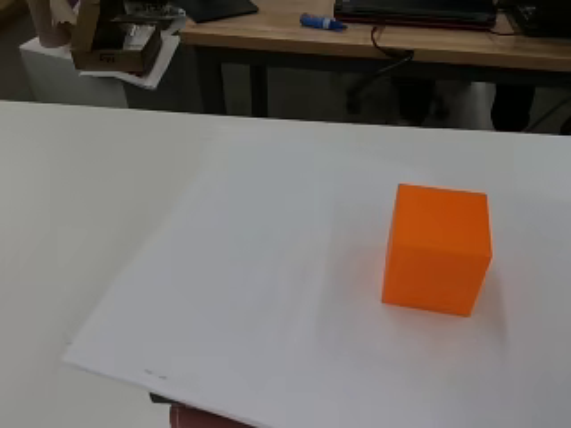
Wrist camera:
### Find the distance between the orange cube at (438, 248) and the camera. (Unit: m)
0.283 m

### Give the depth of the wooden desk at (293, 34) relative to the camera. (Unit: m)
1.228 m

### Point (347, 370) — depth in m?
0.282 m

